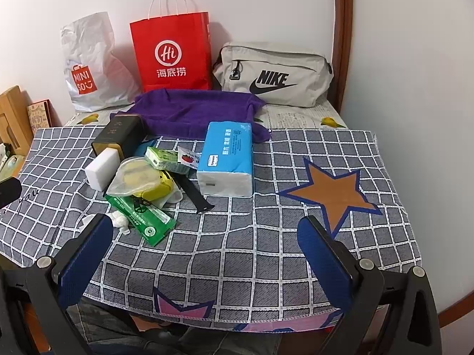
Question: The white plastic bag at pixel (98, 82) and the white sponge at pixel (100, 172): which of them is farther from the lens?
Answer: The white plastic bag, I'd say.

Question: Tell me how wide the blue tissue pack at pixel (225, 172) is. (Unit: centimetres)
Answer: Just about 8.6 centimetres.

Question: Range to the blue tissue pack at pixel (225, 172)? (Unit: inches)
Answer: Roughly 13.3 inches.

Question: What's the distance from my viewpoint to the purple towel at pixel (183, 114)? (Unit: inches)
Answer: About 23.6 inches.

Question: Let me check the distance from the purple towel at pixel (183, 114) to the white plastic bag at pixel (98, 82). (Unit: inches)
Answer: Close to 11.7 inches.

